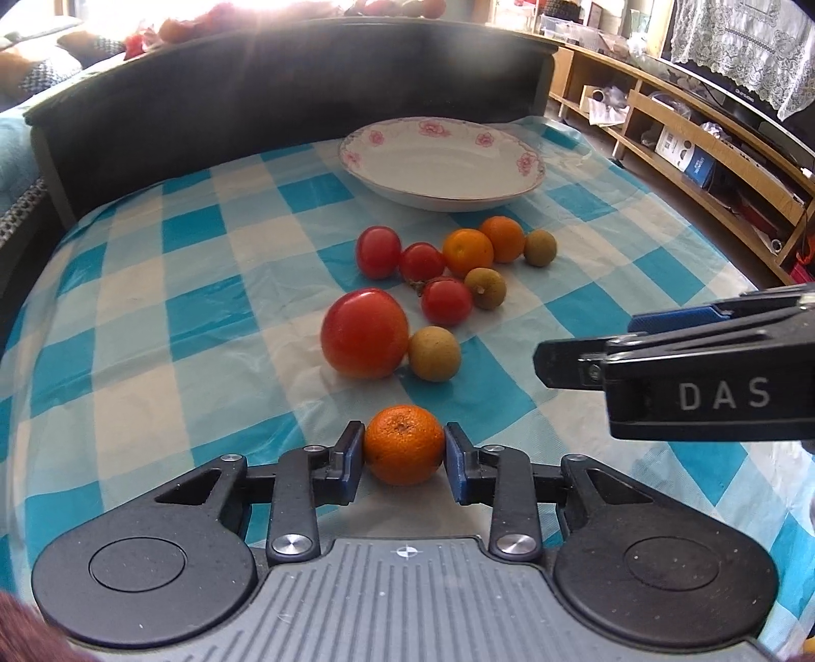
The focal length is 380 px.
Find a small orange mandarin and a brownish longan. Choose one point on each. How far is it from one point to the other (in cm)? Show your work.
Small orange mandarin: at (404, 443), depth ≈ 13.1 cm
Brownish longan: at (434, 353), depth ≈ 17.9 cm
Difference across the image ≈ 3.3 cm
Depth difference = 17.9 − 13.1 = 4.8 cm
Distance = √(difference across the image² + depth difference²) = √(3.3² + 4.8²) = 5.8 cm
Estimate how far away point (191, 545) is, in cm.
5.5
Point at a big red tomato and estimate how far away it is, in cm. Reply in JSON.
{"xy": [364, 333], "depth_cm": 16.8}
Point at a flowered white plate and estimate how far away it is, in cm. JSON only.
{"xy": [525, 173], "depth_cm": 30.4}
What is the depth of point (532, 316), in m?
0.23
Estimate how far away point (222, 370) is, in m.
0.18
